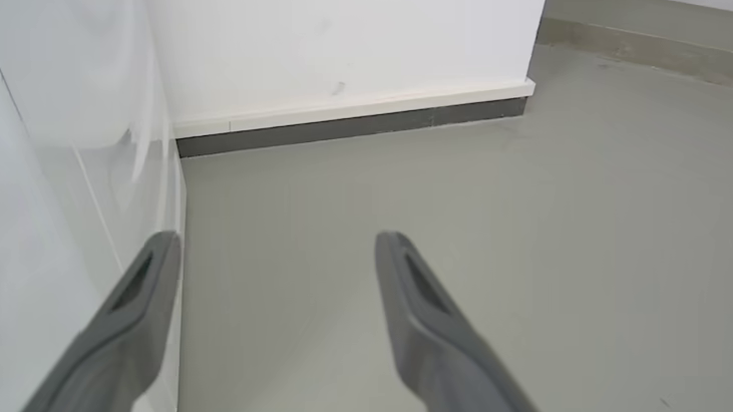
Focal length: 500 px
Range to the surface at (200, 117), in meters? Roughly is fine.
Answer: Approx. 0.89m.
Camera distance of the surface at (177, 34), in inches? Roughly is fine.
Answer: Approx. 31in.
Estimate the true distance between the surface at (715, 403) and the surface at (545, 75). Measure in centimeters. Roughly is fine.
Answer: Approx. 79cm.
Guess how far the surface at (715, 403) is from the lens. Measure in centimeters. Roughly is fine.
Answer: Approx. 60cm.
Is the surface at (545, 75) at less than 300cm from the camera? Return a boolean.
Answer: True
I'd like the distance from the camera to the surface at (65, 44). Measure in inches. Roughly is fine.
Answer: Approx. 12in.
